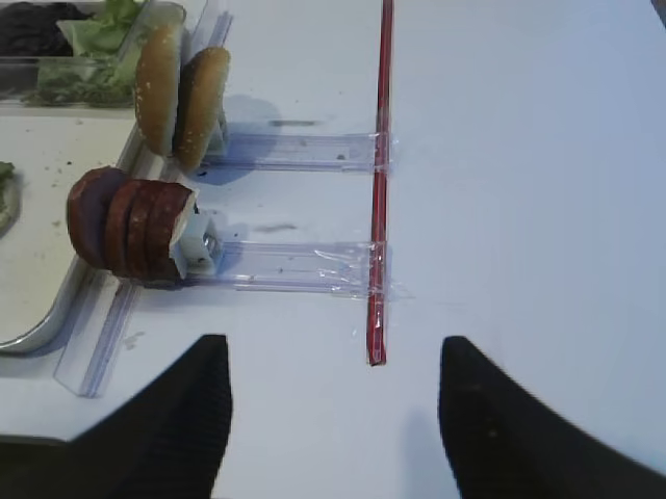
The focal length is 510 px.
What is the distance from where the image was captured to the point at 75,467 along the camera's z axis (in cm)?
6.7

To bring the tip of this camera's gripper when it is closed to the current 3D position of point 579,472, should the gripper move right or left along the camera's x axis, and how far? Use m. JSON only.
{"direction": "right", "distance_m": 0.032}

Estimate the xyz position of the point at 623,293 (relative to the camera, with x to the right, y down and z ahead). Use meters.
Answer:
(0.183, 0.038, 0.326)

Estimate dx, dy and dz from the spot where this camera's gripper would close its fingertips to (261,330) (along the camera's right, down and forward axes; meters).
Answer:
(-0.047, 0.028, 0.202)

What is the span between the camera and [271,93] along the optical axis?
0.459m

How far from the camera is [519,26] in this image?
502mm

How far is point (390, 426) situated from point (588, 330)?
0.446ft

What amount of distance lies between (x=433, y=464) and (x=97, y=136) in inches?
16.76

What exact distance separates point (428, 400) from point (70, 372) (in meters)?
0.291

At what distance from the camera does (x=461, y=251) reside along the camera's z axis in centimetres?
35.0

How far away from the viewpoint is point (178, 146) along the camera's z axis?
0.351 meters

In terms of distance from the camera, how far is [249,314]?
1.078ft

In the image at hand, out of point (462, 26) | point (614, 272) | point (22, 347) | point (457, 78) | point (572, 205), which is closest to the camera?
point (22, 347)

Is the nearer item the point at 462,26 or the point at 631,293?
the point at 631,293

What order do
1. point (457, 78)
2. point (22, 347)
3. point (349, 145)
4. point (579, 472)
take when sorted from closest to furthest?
1. point (579, 472)
2. point (22, 347)
3. point (349, 145)
4. point (457, 78)

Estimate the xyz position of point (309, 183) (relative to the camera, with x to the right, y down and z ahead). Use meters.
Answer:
(-0.020, -0.039, 0.393)

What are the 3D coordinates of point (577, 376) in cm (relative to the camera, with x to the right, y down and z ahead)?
(13.9, 8.3, 29.6)

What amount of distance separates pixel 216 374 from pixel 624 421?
266 millimetres

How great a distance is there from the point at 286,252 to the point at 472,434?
0.933 feet

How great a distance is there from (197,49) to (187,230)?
0.267 metres

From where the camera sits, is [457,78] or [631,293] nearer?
[631,293]

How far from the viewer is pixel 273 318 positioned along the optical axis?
32.6cm

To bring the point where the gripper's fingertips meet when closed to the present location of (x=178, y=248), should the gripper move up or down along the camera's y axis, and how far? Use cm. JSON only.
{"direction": "up", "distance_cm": 2.4}

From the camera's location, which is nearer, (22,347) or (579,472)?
(579,472)

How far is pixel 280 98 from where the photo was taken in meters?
0.454

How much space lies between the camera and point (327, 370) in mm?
304

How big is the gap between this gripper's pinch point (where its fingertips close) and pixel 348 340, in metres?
0.199
